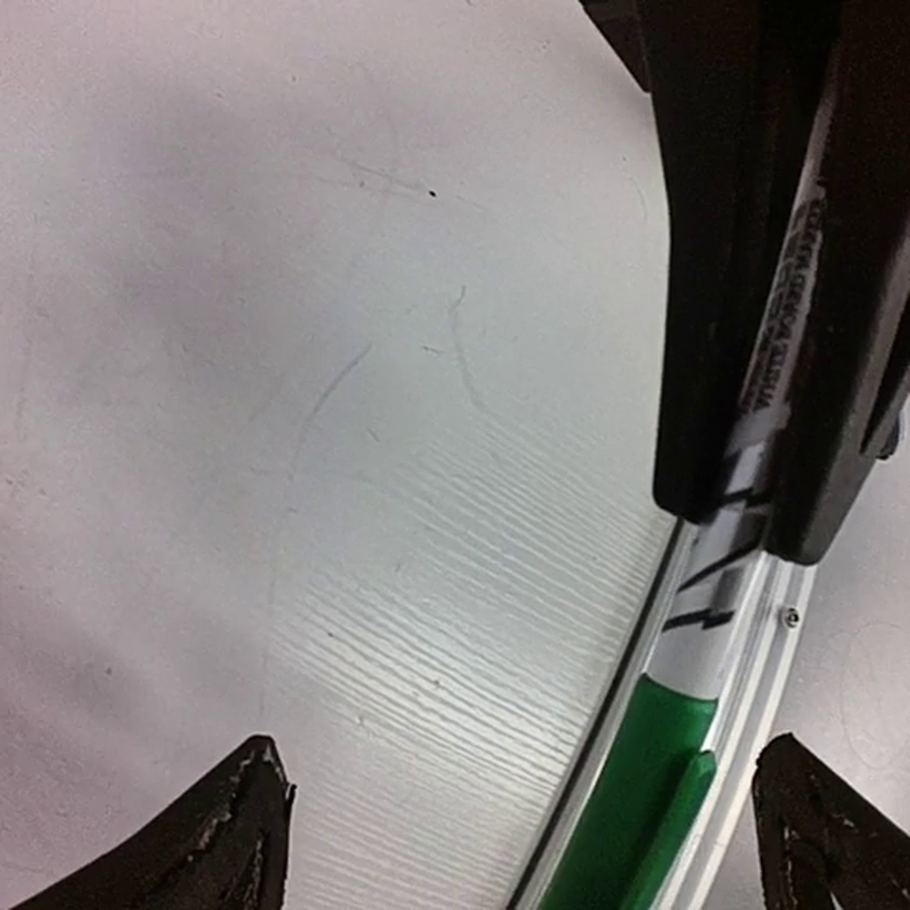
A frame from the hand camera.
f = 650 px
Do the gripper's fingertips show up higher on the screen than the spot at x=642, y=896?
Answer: yes
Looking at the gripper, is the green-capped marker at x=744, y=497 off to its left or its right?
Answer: right
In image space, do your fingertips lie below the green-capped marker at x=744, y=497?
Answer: yes
